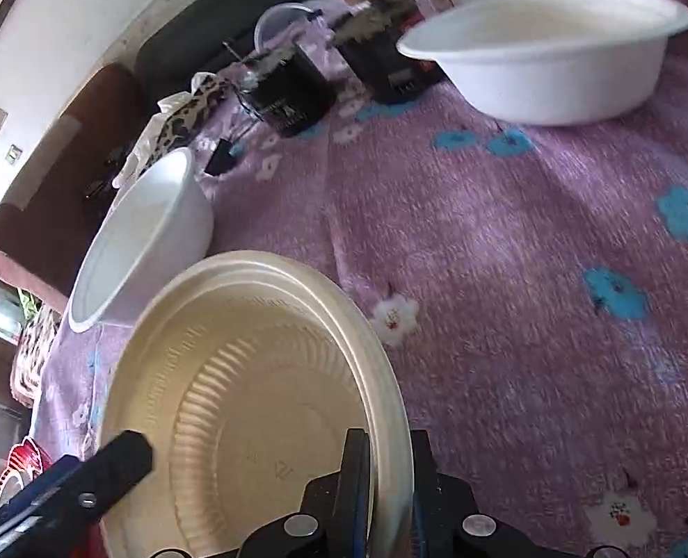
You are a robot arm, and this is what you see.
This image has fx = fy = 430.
Taking the tabletop at (561, 303) as the reference, the cream bowl at (248, 407) is farther away by 1.0 in.
Between point (524, 158) and point (309, 464), the one that lies farther from the camera is point (524, 158).
The actual distance between the tabletop at (561, 303) and the cream bowl at (248, 407) is close to 4.8 in.
Measured in 3D, the distance from point (309, 464) to point (68, 180) is 58.8 in.
Relative to the camera, point (193, 477) sits at a depth of 6.2 in.
From the lens, point (68, 180) is about 48.1 in away.
Between point (198, 373) and point (210, 507), the distance is 2.2 in.
